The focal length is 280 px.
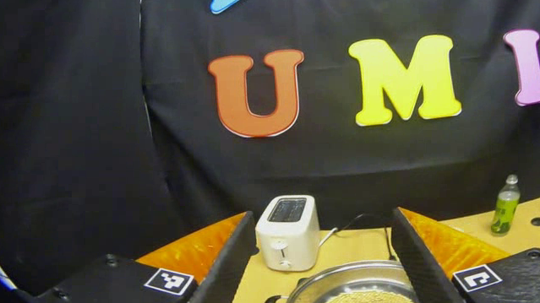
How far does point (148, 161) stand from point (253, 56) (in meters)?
0.53

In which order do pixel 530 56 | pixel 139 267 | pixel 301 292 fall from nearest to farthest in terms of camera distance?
pixel 139 267 → pixel 301 292 → pixel 530 56

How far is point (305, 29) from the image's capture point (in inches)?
28.13

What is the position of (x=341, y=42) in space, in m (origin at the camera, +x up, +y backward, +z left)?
(0.354, -0.697, -0.201)

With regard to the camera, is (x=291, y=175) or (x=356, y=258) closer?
(x=356, y=258)

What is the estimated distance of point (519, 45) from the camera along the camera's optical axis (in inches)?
20.22

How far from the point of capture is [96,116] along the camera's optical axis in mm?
705

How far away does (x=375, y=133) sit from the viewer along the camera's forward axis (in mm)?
731

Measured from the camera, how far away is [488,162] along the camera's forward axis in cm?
65.0

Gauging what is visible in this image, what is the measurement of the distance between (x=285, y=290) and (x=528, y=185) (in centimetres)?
87.6

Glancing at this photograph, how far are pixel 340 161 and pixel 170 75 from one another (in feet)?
2.12

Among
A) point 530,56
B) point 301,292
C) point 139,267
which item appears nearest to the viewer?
point 139,267

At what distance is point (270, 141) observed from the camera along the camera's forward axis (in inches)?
32.34

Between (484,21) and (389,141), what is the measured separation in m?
0.55

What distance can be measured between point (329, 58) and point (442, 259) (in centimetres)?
73.4

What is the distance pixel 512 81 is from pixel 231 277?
3.037 feet

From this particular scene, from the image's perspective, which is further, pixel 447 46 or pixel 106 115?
pixel 106 115

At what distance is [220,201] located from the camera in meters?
0.93

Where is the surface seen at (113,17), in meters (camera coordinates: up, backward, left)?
(0.461, -0.701, 0.565)

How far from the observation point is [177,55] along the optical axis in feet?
2.73

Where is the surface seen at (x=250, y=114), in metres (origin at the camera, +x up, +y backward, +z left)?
(0.126, -0.819, 0.061)

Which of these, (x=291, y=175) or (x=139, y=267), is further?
(x=291, y=175)

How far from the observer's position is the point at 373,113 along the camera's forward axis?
72.4cm
